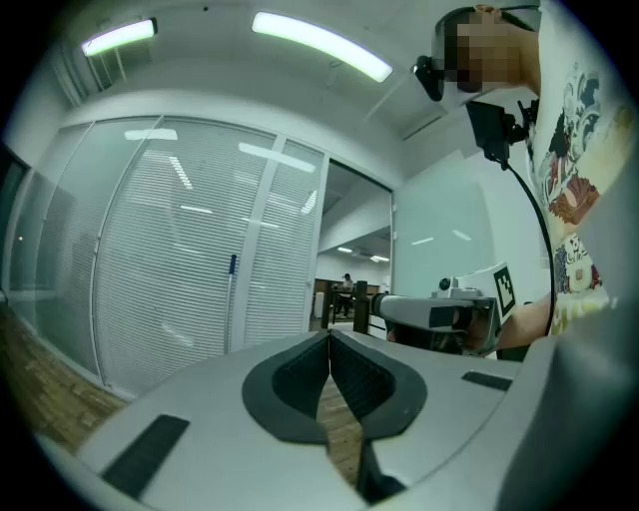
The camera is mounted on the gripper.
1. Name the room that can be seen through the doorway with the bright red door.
The door isn't red; it's pale, frosted glass.
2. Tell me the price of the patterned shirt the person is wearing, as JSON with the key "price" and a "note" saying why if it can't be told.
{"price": null, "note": "The photo doesn't show what the shirt cost."}
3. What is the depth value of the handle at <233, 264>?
87.2 cm
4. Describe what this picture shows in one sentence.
A fisheye view from a gripper with dark jaws shows an office-like room with glass partitions and blinds, an open doorway, ceiling lights, and a person in a patterned top on the right beside another device.
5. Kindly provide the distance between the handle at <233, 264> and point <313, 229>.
65.5 cm
